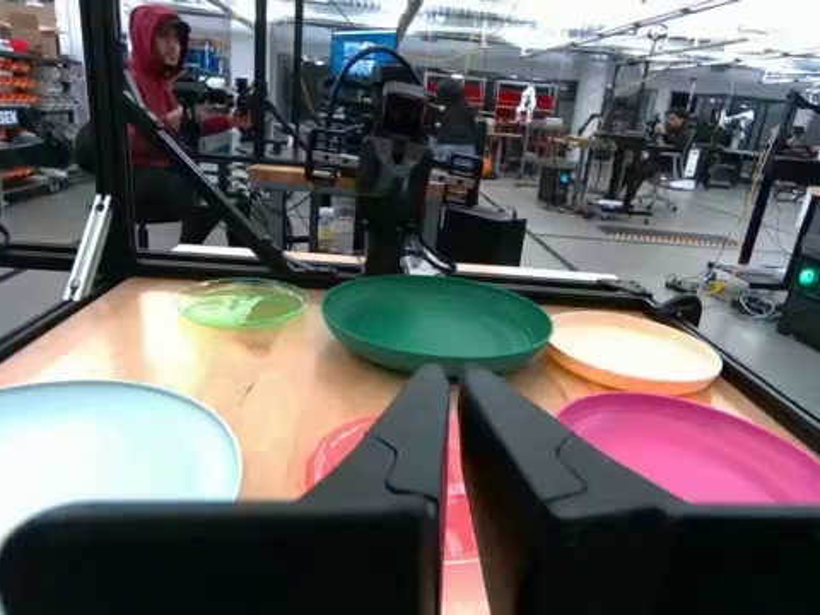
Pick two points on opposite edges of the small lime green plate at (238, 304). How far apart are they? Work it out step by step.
Real size: about 14.5 cm
Edges: (180, 304), (304, 304)
Apparent size = 304 - 180 = 124 px
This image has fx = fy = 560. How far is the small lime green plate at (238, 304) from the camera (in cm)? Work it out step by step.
Distance from the camera = focal length * real size / apparent size = 560 * 14.5 / 124 = 65.5 cm
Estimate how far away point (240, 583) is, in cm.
3.6
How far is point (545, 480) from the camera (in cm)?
6.5
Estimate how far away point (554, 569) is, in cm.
6.0
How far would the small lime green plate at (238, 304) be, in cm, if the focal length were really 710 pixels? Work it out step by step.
Distance from the camera = focal length * real size / apparent size = 710 * 14.5 / 124 = 83.0 cm
